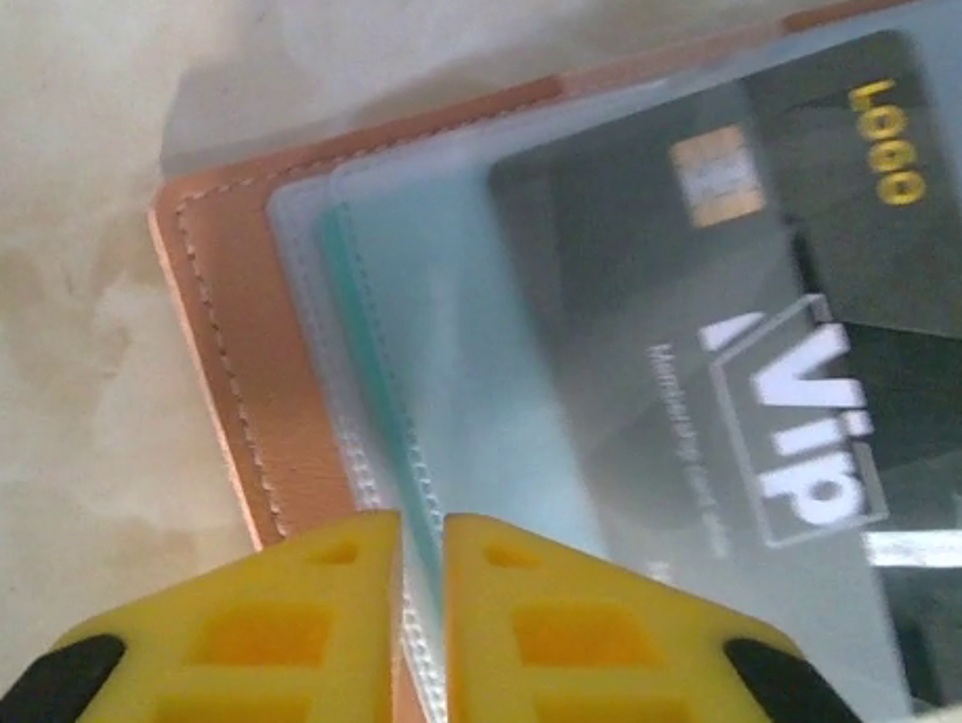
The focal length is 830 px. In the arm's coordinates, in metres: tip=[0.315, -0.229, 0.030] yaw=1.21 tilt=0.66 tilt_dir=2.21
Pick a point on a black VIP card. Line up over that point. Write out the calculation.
Black VIP card: at (788, 373)
Going straight down, the gripper lands at: (374, 522)
Offset right in the image ≈ 0.043 m
Offset up in the image ≈ 0.021 m
Image right, in the arm's axes = (cos(yaw), sin(yaw)) = (cos(1.21), sin(1.21)) = (0.353, 0.936)
Image up, in the arm's axes = (-sin(yaw), cos(yaw)) = (-0.936, 0.353)
Move = offset right × image right + offset up × image up = 0.043 × (0.353, 0.936) + 0.021 × (-0.936, 0.353) = (-0.004, 0.048) m
Goal = tip + move = (0.315, -0.229) + (-0.004, 0.048) = (0.311, -0.181) m
Distance to move = √((-0.004)² + 0.048²) = 0.048 m
Lined up to begin with (within 0.02 m)? 0.048 ≥ 0.02, so no
